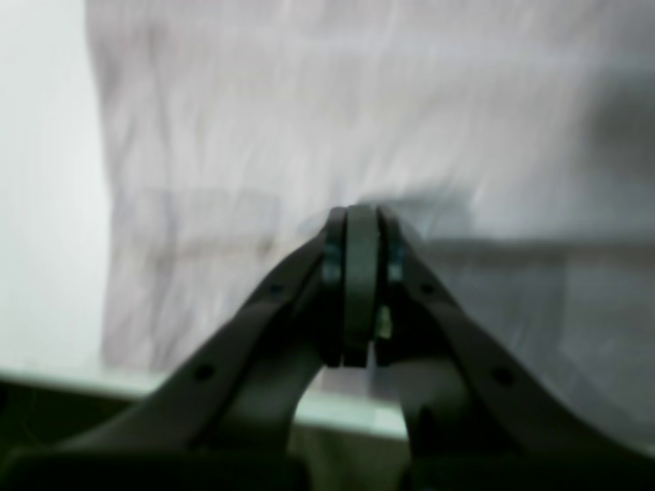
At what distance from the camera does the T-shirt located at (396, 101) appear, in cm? 15.1 centimeters or so.
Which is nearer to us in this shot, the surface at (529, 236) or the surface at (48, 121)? Going with the surface at (529, 236).
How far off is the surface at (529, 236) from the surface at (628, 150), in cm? Around 5.6 centimeters.
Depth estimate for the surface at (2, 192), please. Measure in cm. Maybe 17.3 centimeters.
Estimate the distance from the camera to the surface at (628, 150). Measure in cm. Estimated at 14.0 centimeters.
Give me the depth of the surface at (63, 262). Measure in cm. Maybe 17.4 centimeters.
